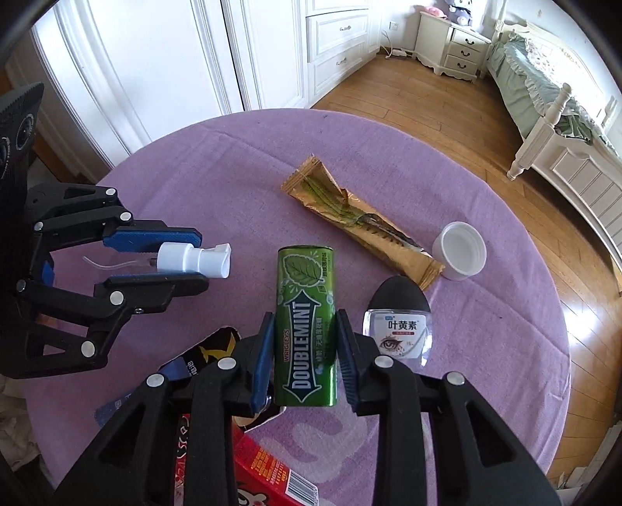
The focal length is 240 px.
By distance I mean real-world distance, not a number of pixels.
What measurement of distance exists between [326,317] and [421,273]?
6.7 cm

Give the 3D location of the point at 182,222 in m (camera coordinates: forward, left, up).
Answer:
(0.159, 0.090, 0.028)

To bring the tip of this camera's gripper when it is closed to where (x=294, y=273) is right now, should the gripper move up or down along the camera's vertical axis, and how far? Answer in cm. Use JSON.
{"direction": "up", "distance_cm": 3.0}

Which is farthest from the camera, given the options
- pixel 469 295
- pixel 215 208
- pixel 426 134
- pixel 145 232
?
pixel 426 134

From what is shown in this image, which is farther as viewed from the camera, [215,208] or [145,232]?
[215,208]

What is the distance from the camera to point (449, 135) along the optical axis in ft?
3.378

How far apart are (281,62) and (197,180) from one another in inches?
30.89

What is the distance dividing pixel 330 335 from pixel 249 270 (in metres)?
0.065

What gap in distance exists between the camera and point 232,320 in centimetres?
13.3

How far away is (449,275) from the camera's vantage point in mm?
133

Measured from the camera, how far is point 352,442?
0.104 meters

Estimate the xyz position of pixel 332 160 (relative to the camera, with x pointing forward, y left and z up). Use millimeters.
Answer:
(173, -21, 77)

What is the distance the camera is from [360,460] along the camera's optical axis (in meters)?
0.099

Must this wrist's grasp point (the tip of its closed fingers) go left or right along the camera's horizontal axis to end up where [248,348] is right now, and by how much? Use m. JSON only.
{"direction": "left", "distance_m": 0.024}

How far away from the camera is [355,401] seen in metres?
0.068

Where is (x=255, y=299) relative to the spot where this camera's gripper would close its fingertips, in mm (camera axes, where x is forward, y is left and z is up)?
(8, 30, 14)

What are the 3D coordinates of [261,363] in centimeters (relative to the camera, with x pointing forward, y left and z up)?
(8.3, 1.6, -3.9)

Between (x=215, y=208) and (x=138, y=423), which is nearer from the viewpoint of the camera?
(x=138, y=423)

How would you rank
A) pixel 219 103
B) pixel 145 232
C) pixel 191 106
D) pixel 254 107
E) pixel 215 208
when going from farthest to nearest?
pixel 254 107
pixel 219 103
pixel 191 106
pixel 215 208
pixel 145 232

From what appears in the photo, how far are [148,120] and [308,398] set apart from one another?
1.922ft

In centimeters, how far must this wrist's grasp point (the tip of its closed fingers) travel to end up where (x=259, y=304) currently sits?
3.0

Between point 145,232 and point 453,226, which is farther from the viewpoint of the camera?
point 453,226

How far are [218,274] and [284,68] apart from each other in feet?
2.994

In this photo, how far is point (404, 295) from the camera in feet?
0.408

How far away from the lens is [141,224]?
11.1 centimetres

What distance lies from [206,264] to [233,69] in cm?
68.3

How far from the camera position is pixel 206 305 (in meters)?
0.137
